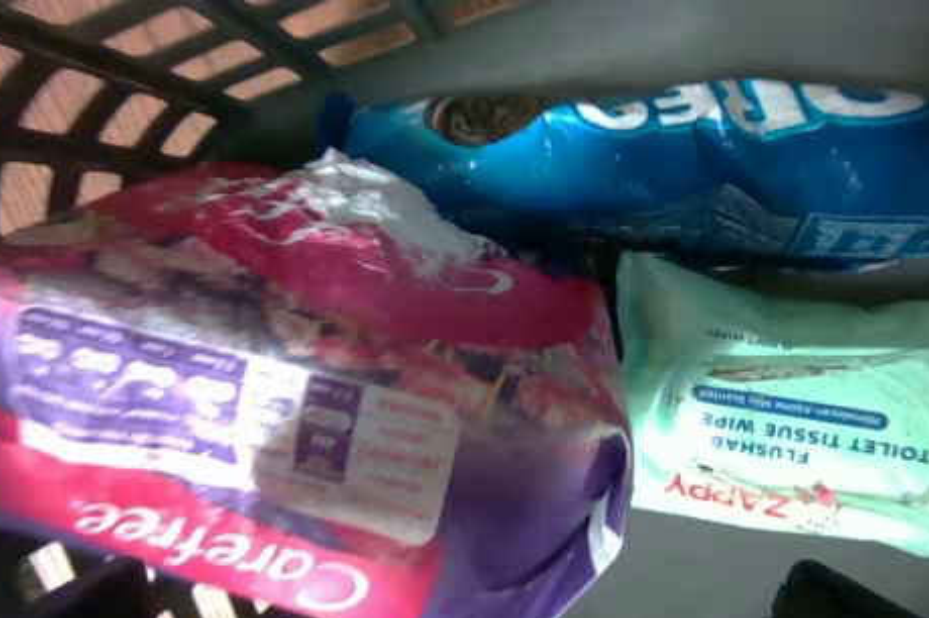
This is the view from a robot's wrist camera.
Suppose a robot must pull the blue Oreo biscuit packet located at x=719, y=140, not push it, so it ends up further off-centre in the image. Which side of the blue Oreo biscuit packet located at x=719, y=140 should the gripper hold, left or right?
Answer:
right
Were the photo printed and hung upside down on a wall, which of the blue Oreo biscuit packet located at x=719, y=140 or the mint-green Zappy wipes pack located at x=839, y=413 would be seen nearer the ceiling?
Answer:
the mint-green Zappy wipes pack
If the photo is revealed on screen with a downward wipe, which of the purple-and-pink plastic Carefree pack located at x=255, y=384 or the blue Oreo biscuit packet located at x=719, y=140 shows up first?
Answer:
the blue Oreo biscuit packet
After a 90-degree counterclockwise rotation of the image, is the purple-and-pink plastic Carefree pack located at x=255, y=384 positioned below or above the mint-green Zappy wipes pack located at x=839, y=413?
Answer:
below
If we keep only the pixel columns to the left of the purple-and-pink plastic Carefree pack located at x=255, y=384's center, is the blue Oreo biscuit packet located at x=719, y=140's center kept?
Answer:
no
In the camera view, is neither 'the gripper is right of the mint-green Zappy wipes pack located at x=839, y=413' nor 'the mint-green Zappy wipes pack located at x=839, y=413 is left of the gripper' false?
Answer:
no
